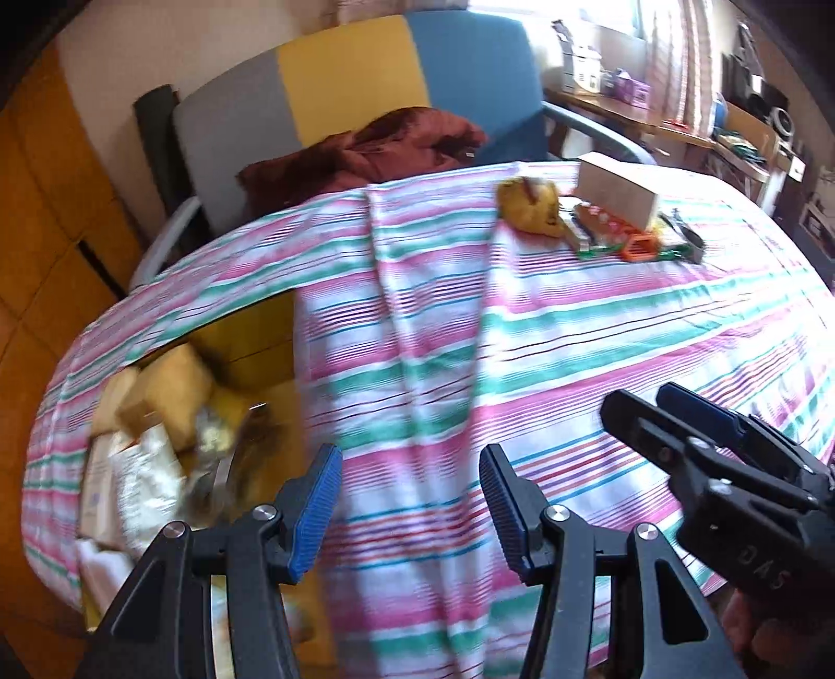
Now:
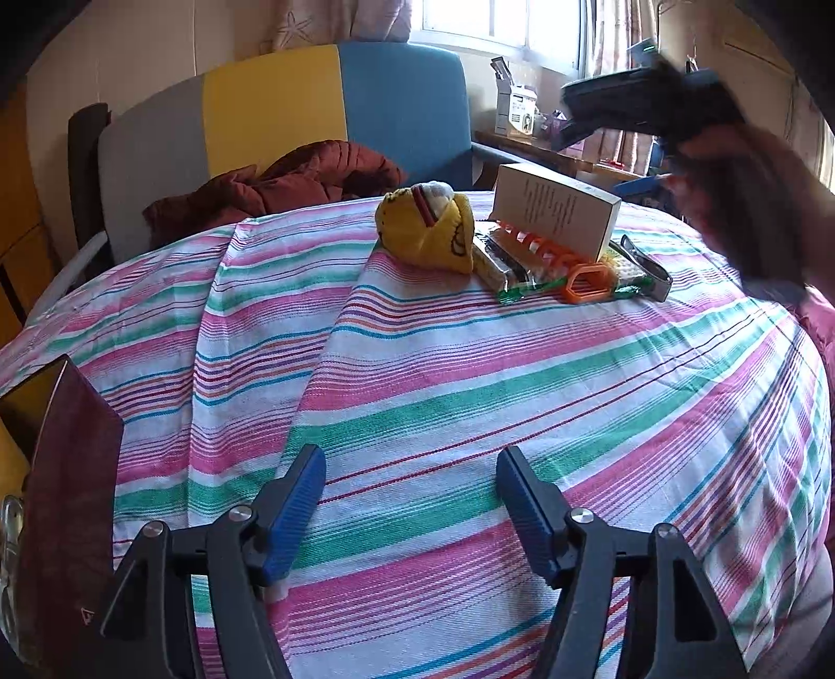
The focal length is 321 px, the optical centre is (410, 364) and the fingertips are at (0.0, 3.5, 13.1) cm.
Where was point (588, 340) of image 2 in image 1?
[637, 287]
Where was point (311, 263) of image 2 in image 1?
[450, 226]
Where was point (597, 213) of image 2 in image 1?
[646, 200]
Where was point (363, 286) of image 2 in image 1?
[498, 244]
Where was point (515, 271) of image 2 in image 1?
[590, 238]
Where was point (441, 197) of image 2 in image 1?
[540, 185]
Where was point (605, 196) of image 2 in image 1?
[654, 186]
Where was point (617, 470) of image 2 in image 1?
[647, 364]
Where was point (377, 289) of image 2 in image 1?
[507, 247]
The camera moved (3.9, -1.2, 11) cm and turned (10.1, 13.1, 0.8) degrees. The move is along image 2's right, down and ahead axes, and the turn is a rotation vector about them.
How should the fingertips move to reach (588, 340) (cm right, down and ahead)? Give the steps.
Same point in image 1: (637, 287)
Lens distortion: too large to triangulate
Depth by eye ≈ 17.7 cm
Right of the camera ≈ 11.0 cm
Down from the camera ≈ -1.5 cm
From the fingertips = (right, down, depth) - fingertips = (11.0, -1.5, 17.7) - (0.0, 3.5, 13.1) = (11.0, -5.0, 4.6) cm
Between the fingers? no
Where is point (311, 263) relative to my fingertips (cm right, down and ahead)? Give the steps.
Same point in image 1: (450, 226)
Lens distortion: too large to triangulate
Depth by eye ≈ 22.4 cm
Right of the camera ≈ -7.4 cm
Down from the camera ≈ -7.6 cm
From the fingertips = (right, down, depth) - fingertips = (-7.4, -7.6, 22.4) - (0.0, 3.5, 13.1) = (-7.4, -11.1, 9.3) cm
Between the fingers? no
